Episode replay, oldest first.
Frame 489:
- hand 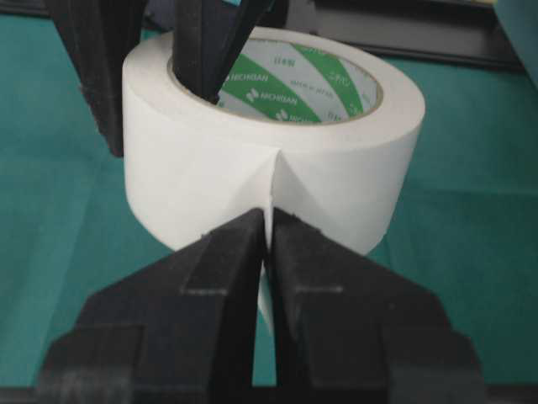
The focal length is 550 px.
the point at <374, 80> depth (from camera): 0.210 m
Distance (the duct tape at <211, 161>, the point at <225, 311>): 0.081 m
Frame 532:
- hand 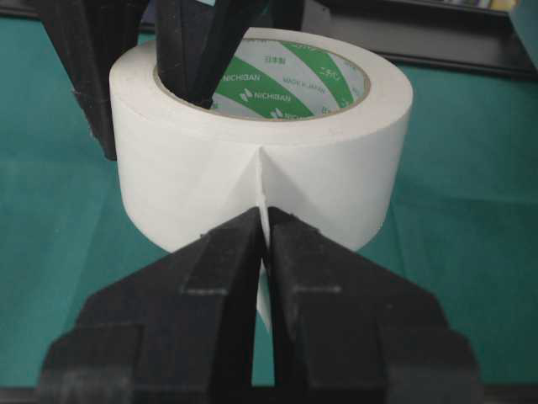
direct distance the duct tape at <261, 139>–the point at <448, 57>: 0.619 m
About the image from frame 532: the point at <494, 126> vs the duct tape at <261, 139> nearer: The duct tape at <261, 139>
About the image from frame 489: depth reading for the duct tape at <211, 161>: 0.161 m
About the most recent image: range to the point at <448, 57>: 0.702 m
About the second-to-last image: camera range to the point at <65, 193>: 0.440 m
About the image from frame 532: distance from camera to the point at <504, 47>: 0.749 m
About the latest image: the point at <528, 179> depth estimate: 0.537 m
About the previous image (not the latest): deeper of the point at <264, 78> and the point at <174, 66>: The point at <264, 78>
